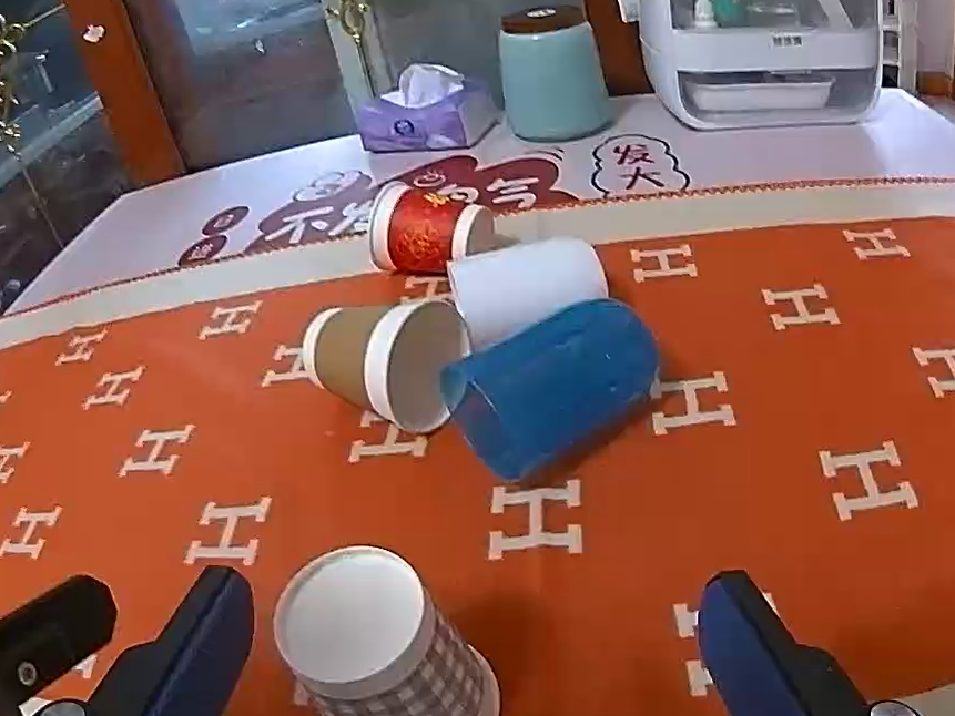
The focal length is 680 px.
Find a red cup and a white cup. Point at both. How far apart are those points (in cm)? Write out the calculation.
Red cup: pixel (418, 227), depth ≈ 48.7 cm
White cup: pixel (504, 293), depth ≈ 40.5 cm
Gap across the image ≈ 8.6 cm
Depth gap = 48.7 - 40.5 = 8.2 cm
Distance = √(gap across the image² + depth gap²) = √(8.6² + 8.2²) = 11.9 cm
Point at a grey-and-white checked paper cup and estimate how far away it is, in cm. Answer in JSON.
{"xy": [405, 693], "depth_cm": 21.0}
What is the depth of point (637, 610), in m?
0.288
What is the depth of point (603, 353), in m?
0.345
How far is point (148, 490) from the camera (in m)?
0.407
